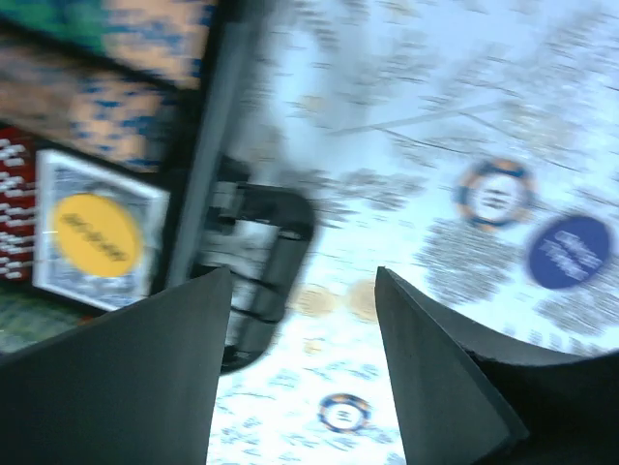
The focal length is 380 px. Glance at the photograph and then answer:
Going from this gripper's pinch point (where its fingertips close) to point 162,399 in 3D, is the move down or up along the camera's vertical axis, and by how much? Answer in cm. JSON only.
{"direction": "down", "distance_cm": 1.8}

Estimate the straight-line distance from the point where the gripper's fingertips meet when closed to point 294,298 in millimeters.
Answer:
103

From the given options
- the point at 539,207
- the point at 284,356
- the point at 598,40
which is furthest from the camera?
the point at 284,356

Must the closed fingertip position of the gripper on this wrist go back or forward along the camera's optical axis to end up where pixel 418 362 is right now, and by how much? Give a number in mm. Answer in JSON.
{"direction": "back", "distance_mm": 53}

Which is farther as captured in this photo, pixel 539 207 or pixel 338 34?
pixel 539 207

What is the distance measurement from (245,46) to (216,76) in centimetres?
1.6

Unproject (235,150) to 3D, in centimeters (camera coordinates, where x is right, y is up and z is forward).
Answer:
(-4.0, 4.6, 21.0)

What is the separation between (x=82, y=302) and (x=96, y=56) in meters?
0.144

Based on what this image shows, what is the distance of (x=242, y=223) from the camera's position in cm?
22.8

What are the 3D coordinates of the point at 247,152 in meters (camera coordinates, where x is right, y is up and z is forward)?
(-0.034, 0.045, 0.210)

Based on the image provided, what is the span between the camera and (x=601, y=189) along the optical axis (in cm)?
20.3

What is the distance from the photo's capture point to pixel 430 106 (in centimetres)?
19.2

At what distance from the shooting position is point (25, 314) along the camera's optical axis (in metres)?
0.225

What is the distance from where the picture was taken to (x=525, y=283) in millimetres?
231

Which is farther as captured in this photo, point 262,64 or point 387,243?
point 387,243

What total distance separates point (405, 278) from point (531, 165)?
0.094 metres

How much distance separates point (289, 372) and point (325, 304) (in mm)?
67

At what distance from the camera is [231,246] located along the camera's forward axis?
23.5cm

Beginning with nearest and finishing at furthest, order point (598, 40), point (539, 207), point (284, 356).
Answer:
1. point (598, 40)
2. point (539, 207)
3. point (284, 356)

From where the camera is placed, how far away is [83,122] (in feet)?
0.529

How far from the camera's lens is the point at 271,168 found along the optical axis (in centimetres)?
21.2

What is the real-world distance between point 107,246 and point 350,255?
13.5cm

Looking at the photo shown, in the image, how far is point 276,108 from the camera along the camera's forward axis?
0.198m

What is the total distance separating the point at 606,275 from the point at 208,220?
0.233 metres

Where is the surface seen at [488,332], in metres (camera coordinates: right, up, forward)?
(0.041, -0.022, 0.085)

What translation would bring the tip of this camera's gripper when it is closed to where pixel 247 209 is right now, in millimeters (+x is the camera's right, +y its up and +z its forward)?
(-27, 29, 34)

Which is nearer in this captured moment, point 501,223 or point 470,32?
point 470,32
